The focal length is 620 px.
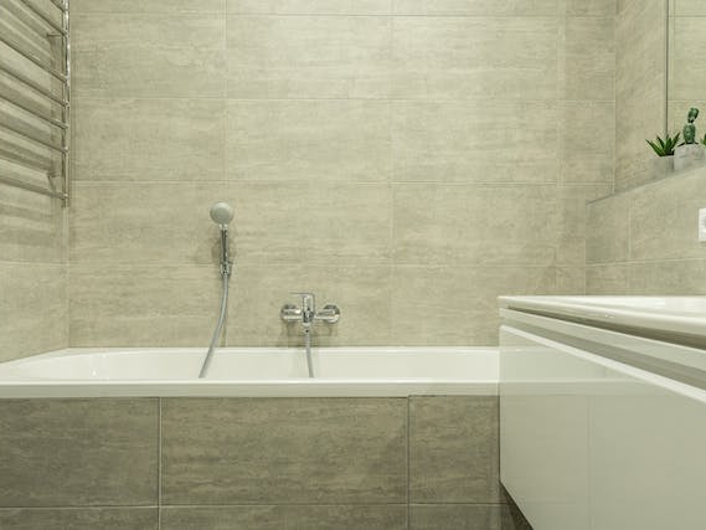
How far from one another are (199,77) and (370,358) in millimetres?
1279

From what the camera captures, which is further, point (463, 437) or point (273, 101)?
point (273, 101)

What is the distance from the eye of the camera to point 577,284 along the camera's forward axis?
2.50 metres

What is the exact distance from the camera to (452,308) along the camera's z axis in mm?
2468

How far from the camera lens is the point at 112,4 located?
2.45 metres

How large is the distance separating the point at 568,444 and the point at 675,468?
0.37 m

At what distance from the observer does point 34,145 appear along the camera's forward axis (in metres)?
2.22

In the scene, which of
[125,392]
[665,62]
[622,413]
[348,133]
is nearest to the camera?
[622,413]

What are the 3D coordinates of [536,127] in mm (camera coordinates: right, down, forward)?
(733, -550, 2474)

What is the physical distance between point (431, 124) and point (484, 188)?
1.08ft

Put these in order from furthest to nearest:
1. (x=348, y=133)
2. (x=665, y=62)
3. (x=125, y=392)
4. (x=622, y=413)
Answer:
1. (x=348, y=133)
2. (x=665, y=62)
3. (x=125, y=392)
4. (x=622, y=413)

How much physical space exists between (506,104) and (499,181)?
0.31m

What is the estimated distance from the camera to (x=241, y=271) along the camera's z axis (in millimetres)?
2458

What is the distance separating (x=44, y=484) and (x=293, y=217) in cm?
128

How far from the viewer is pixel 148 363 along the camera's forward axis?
2.38m

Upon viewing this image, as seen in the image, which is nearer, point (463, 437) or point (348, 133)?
point (463, 437)

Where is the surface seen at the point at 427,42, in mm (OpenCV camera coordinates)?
(295, -880, 2467)

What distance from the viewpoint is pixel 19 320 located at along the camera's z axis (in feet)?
6.96

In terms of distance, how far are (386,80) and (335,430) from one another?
1460 mm

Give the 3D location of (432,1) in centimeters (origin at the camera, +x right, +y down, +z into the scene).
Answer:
(31, -104, 246)

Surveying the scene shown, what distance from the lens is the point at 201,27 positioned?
2.46 meters

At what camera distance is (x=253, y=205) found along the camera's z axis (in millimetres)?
2465
